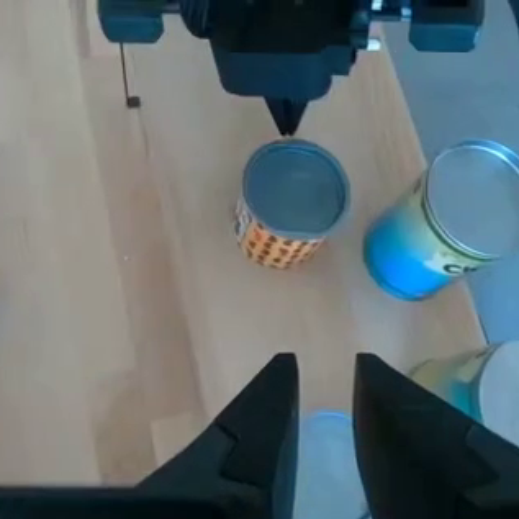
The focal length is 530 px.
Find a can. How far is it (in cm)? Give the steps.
Pixel: (464, 220)
Endpoints: (424, 172), (473, 268)
Size in the image = √((473 - 424)² + (268 - 172)²) = 108 px
Actual size ≈ 5.9 cm
Distance = focal length × actual size / size in the image = 530 × 5.9 / 108 = 29.0 cm
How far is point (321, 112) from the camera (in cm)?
39.1
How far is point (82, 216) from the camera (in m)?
0.494
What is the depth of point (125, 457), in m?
0.448
